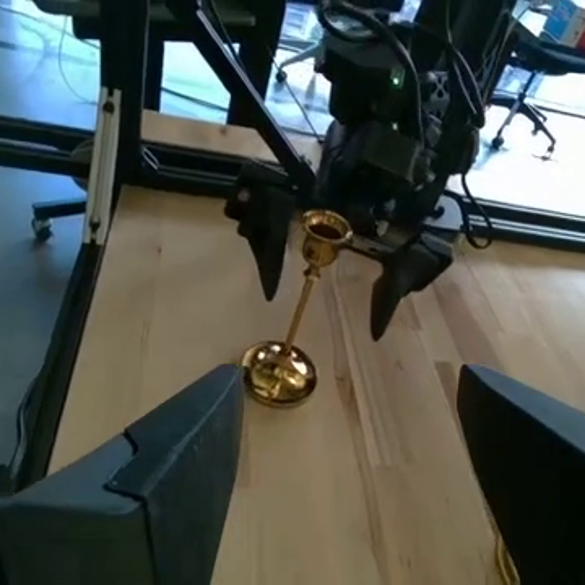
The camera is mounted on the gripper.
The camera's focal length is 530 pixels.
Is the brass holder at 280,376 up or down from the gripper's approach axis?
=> Down.
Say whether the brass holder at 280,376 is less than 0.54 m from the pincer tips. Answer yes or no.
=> Yes.
